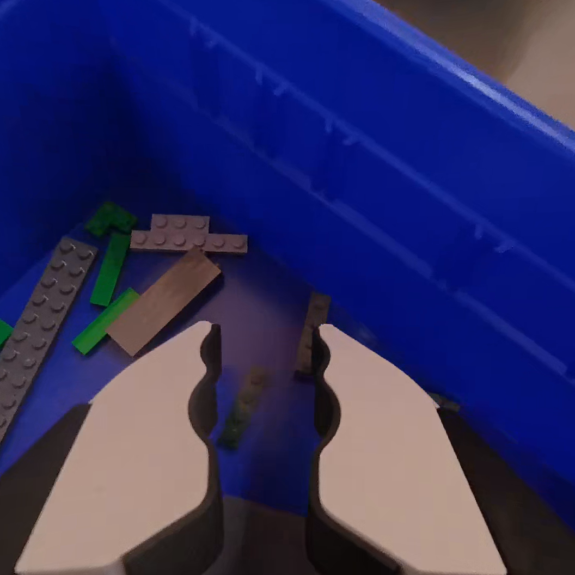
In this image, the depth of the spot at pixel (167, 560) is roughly 6 cm.
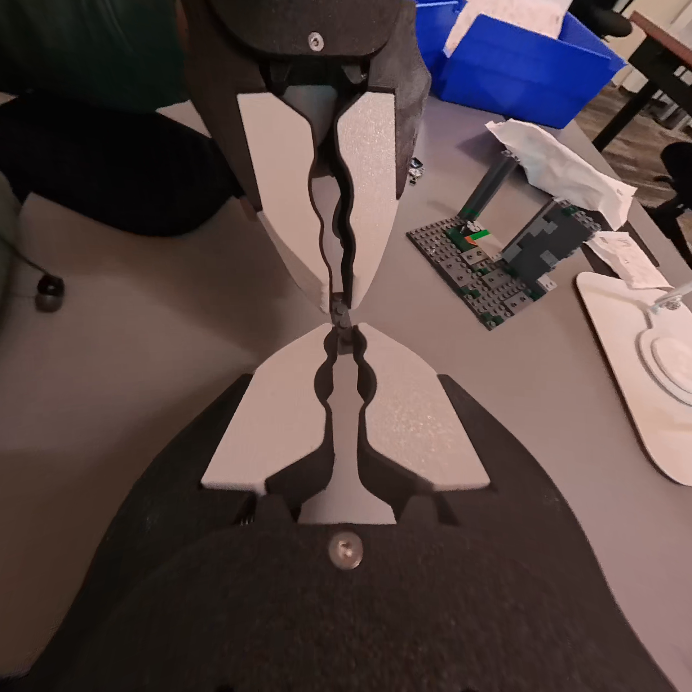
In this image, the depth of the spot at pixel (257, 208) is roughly 12 cm.
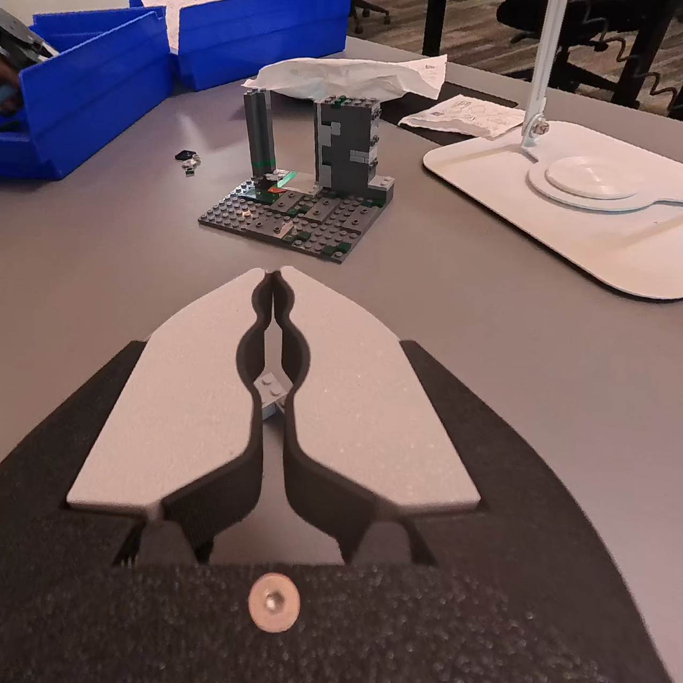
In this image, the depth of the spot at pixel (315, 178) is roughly 35 cm.
